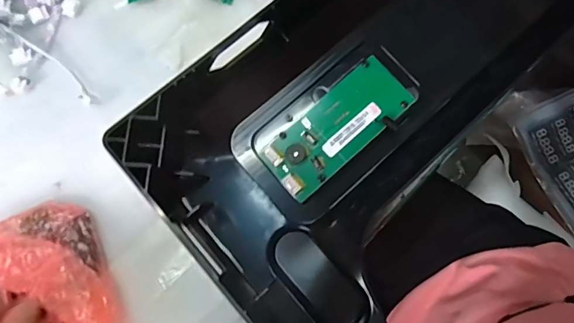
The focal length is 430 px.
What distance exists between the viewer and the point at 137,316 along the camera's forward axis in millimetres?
306

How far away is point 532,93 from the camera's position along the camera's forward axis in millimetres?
864

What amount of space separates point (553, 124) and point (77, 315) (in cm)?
86.6

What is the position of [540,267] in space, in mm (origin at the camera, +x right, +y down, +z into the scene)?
(244, 101, 399)

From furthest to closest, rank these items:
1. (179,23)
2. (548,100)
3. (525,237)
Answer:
(548,100), (525,237), (179,23)

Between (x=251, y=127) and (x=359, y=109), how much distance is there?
3.12 inches

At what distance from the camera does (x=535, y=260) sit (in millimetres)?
405

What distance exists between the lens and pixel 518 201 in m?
0.57

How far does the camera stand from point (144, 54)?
34.1cm

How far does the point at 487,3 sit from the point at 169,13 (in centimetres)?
24.9

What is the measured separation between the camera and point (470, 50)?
0.31 meters

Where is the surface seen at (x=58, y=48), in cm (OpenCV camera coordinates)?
(-17.1, -8.7, 34.9)

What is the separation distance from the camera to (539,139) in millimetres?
813

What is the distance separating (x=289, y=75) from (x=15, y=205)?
0.21 metres

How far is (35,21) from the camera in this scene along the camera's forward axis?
1.159ft

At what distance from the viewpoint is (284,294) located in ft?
0.93

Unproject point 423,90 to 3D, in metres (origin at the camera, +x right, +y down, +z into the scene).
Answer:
(0.102, -0.053, 0.308)

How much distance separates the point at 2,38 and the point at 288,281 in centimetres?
27.5

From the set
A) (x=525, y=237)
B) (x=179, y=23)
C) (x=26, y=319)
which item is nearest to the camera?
(x=26, y=319)

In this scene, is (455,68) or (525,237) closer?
(455,68)

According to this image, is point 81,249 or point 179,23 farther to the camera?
point 179,23

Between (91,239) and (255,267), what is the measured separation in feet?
0.37
